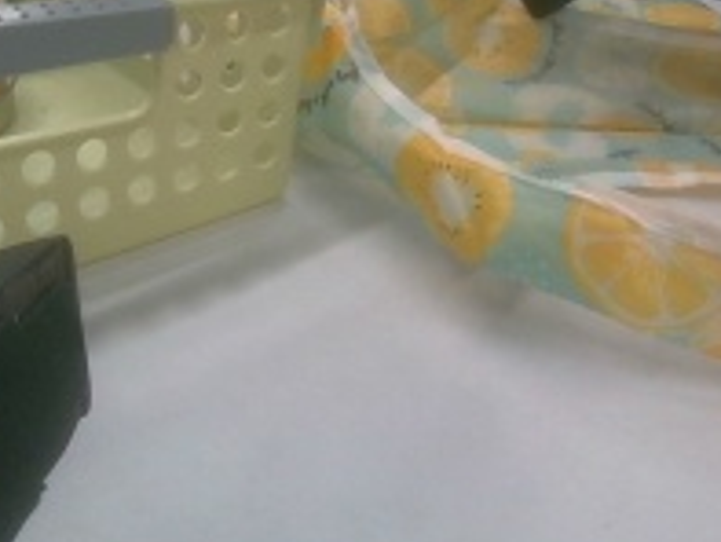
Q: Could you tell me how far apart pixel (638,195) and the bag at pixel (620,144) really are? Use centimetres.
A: approx 4.5 cm
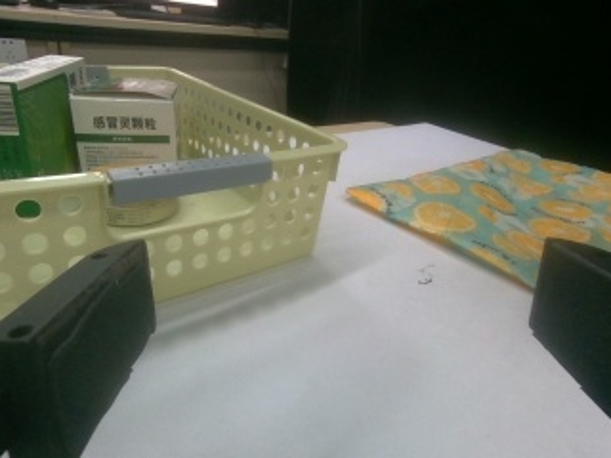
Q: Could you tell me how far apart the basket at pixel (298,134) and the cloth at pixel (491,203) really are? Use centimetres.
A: approx 22.1 cm
